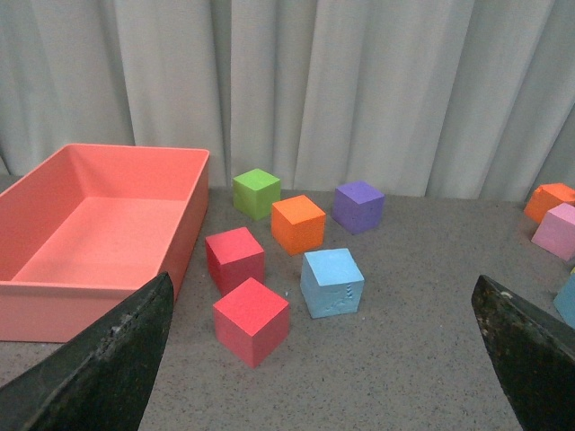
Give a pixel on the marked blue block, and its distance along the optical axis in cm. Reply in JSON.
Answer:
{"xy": [331, 284], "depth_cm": 42.1}

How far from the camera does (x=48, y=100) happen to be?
25.43 inches

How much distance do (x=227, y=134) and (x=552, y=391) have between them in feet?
2.178

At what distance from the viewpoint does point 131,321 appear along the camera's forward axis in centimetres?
7.7

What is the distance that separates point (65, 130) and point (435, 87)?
679 mm

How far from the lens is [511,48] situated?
0.577 meters

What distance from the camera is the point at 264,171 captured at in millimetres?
708

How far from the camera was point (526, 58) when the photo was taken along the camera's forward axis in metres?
0.579

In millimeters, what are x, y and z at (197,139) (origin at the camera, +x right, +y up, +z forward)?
(-168, 152, 672)

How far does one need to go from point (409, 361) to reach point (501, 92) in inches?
19.35

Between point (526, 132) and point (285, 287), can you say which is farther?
point (526, 132)

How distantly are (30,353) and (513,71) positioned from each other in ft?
2.597

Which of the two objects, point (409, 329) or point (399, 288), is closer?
point (409, 329)

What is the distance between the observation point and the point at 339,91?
61.4 centimetres

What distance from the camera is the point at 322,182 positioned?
72.3 centimetres

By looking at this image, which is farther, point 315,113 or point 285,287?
point 315,113

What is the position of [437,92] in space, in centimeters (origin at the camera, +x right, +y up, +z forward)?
(26.0, 22.2, 61.5)

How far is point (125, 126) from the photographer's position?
0.676 m

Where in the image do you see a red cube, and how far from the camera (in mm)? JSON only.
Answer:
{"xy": [252, 320], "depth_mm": 371}
